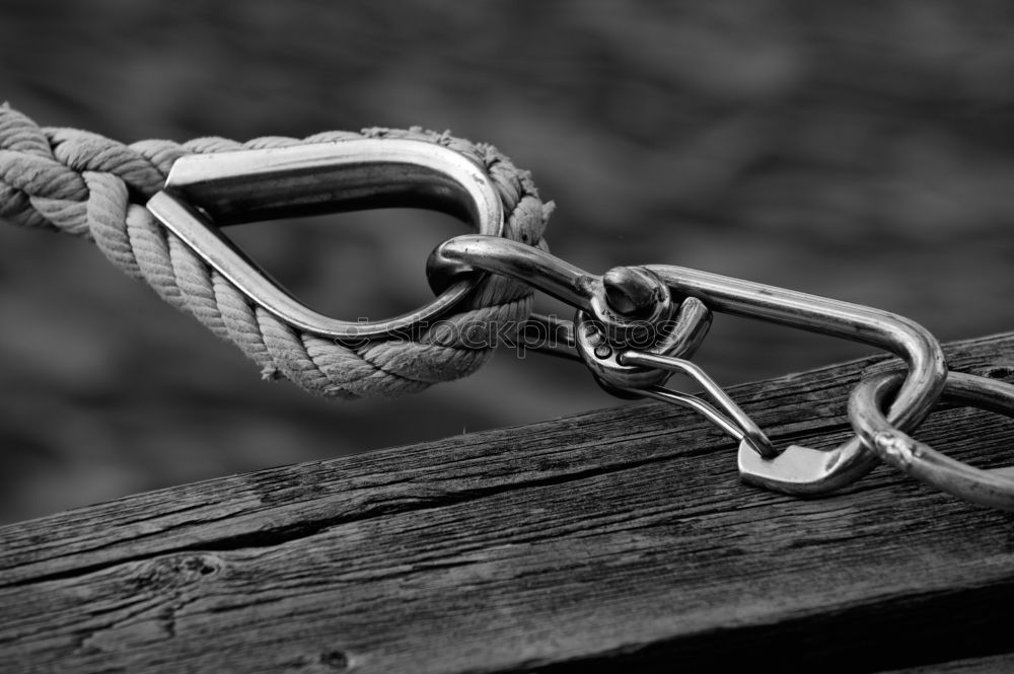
how far away is the stainless steel carabiner @ 744,304 from the camera in this shot
I need it in centimetres. Answer in a sentence.
=> The distance from the camera to the stainless steel carabiner @ 744,304 is 32.8 centimetres.
Estimate the stainless steel carabiner @ 744,304's real width, not how big it looks in the image. I need it in centimetres. Answer in a sentence.
=> The breadth of the stainless steel carabiner @ 744,304 is about 4.1 centimetres.
How much length does the stainless steel carabiner @ 744,304 have? I need it in centimetres. Answer in a sentence.
=> The estimated length of the stainless steel carabiner @ 744,304 is 10.8 centimetres.
